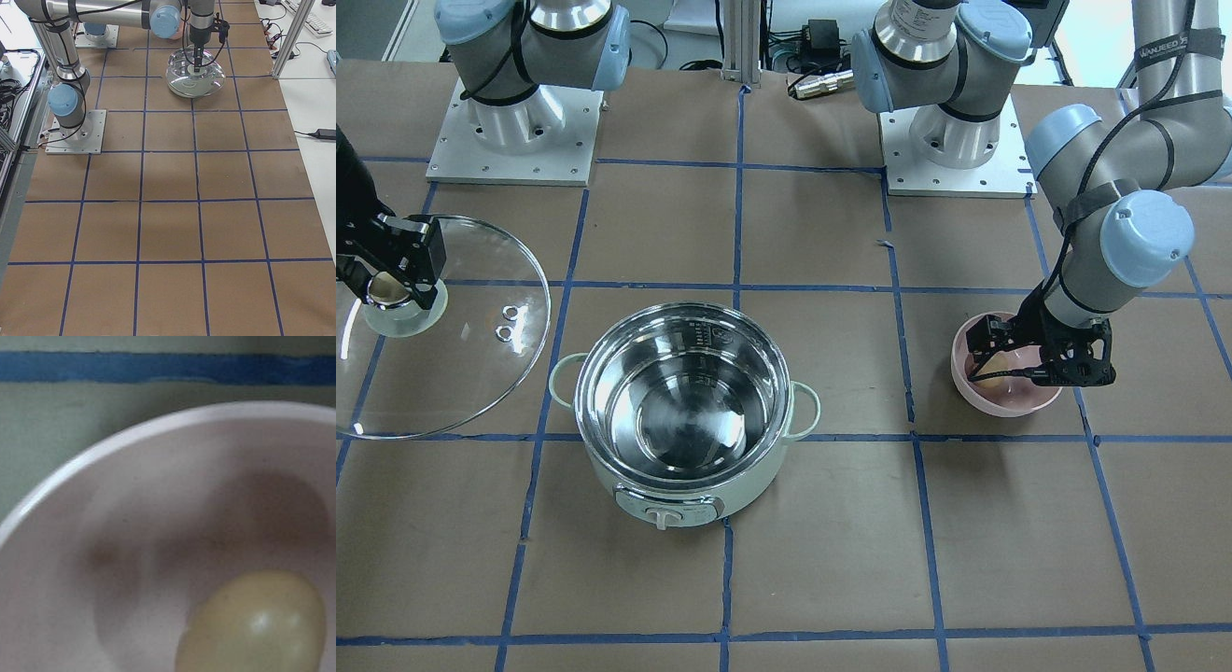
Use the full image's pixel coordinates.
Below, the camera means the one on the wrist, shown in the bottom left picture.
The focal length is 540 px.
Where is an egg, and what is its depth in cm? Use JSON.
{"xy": [251, 648], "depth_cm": 16.6}
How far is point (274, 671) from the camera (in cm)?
16.7
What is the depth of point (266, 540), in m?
0.188
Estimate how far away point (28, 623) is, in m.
0.162
